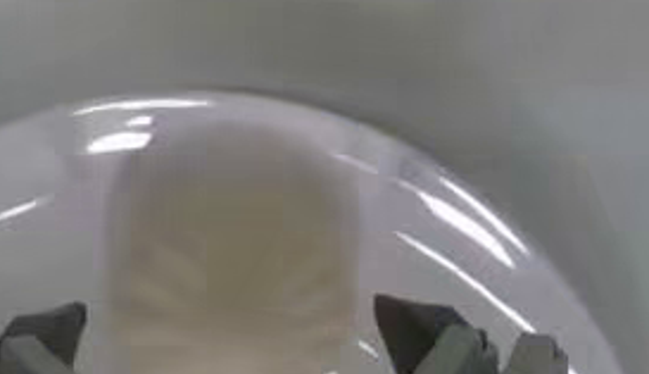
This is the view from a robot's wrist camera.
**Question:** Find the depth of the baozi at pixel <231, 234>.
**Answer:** around 27.0 centimeters

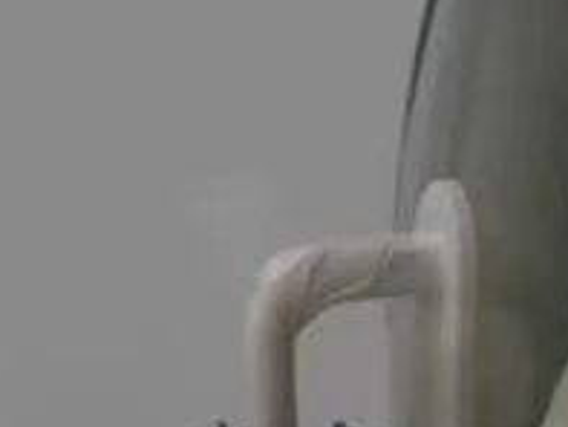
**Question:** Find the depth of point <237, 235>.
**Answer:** around 49.4 centimeters

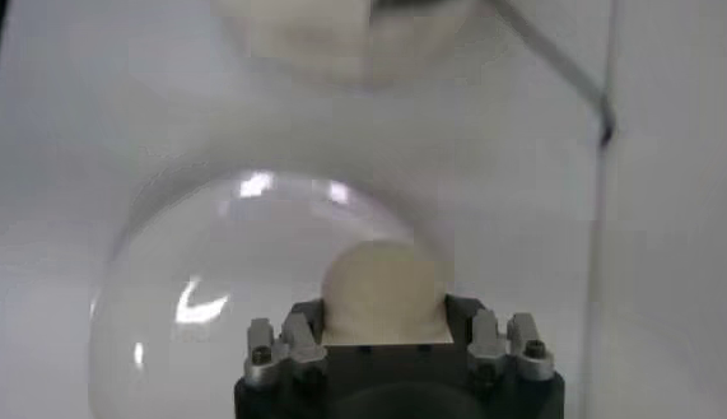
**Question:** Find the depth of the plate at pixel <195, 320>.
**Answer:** around 38.3 centimeters

